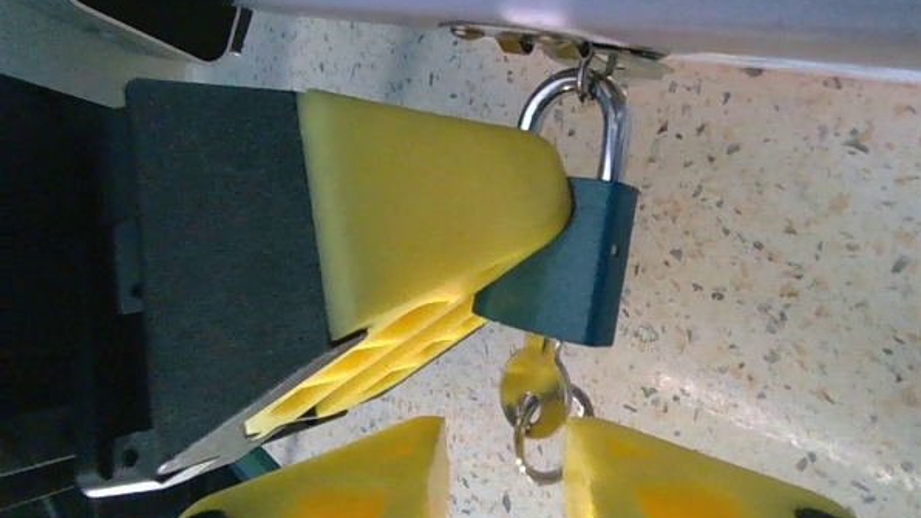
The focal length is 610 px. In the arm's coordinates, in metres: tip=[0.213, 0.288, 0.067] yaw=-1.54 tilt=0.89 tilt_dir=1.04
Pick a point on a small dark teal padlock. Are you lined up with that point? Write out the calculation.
Small dark teal padlock: pixel (586, 268)
Spot straight below the gripper: (696, 372)
Gap right in the image ≈ 0.011 m (measured parallel to the ground, though from here the point appears left of the landing spot)
Gap up in the image ≈ 0.028 m
Image right, in the arm's axes = (cos(yaw), sin(yaw)) = (cos(-1.54), sin(-1.54)) = (0.031, -1.000)
Image up, in the arm's axes = (-sin(yaw), cos(yaw)) = (1.000, 0.031)
Move = gap right × image right + gap up × image up = 0.011 × (0.031, -1.000) + 0.028 × (1.000, 0.031) = (0.028, -0.010) m
Goal = tip + move = (0.213, 0.288) + (0.028, -0.010) = (0.241, 0.278) m
Distance to move = √(0.028² + (-0.010)²) = 0.030 m
Lined up (within 0.02 m)? 0.030 ≥ 0.02, so no
